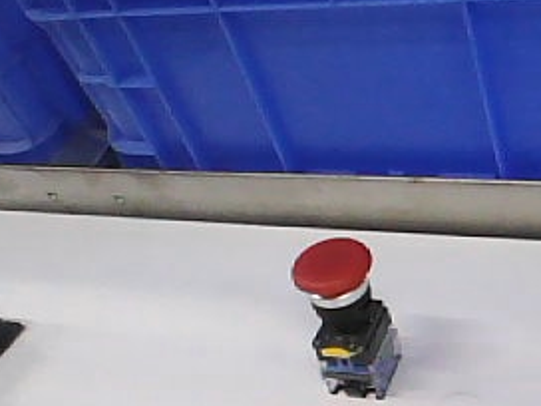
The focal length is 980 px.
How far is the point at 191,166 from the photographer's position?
0.645 meters

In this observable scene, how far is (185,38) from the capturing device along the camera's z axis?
1.840 ft

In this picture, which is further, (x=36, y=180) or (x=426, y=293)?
(x=36, y=180)

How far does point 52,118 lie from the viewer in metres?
0.714

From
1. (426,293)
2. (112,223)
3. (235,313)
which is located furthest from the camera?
(112,223)

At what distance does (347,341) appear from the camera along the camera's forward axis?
1.502 feet

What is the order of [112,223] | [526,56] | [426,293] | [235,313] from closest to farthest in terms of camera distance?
[526,56] < [426,293] < [235,313] < [112,223]

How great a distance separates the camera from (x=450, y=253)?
55.2cm

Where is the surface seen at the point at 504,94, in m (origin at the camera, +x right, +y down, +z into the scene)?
(0.120, -0.056, 0.501)

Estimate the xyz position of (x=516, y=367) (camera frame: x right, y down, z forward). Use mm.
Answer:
(120, 80, 465)

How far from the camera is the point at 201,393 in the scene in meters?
0.516

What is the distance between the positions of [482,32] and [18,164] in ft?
1.227

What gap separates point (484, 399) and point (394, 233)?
0.491ft

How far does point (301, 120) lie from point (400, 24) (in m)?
0.103

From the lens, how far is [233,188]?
628mm

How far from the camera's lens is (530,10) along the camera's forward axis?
45.8 centimetres

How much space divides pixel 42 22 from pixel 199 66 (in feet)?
0.320

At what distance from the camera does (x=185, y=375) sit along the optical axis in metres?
0.532

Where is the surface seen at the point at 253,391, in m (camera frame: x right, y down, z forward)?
(-0.009, 0.097, 0.506)

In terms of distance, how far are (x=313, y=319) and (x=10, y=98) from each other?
27.4cm

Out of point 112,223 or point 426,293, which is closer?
point 426,293

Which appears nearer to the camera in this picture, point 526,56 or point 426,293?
point 526,56

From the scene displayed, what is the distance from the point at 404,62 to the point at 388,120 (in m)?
0.046
